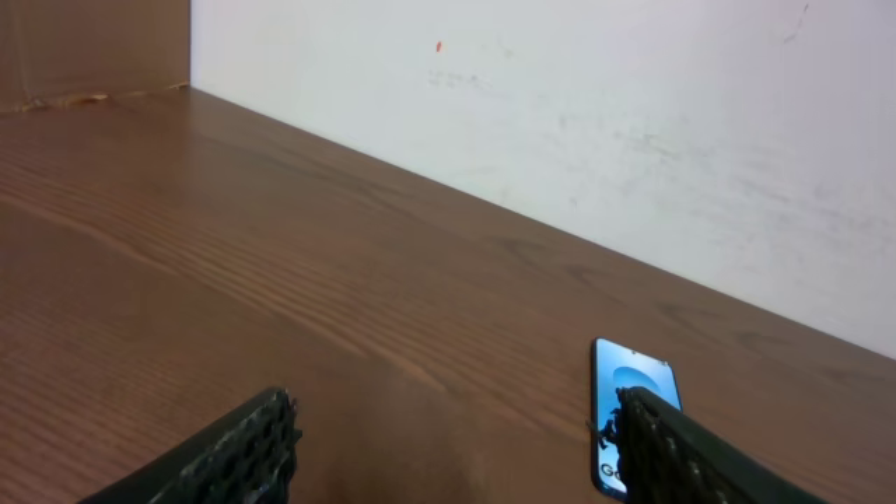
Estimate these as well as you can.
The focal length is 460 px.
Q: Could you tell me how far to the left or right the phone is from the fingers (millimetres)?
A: Estimate: 147 millimetres right.
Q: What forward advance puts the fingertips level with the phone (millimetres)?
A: Looks like 233 millimetres.
